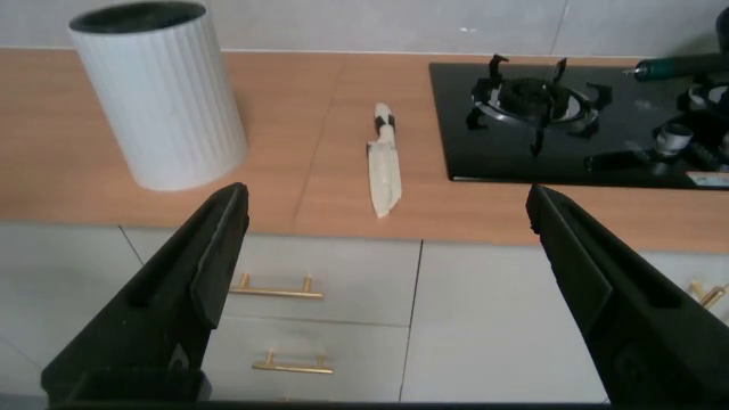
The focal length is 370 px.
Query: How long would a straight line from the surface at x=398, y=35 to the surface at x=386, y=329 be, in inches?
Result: Around 25.1 inches, point to point.
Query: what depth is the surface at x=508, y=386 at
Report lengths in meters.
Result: About 0.738 meters.
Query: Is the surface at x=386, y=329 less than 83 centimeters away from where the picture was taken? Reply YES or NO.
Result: YES
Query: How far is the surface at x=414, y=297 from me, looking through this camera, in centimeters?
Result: The depth is 52.9 centimeters.
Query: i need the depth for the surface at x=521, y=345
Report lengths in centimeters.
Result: Approximately 60.8 centimeters.
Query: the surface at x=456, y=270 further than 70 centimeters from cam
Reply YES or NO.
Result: NO
